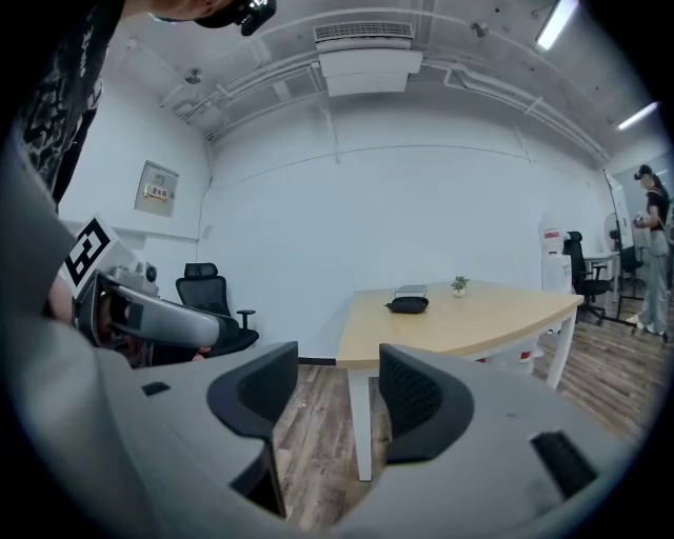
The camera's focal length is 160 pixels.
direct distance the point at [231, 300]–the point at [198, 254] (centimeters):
73.1
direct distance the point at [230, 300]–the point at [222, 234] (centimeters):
82.2
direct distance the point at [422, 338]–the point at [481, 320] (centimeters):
24.2
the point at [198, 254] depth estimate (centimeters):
161.3
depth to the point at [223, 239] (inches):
66.8
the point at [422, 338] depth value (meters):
0.393
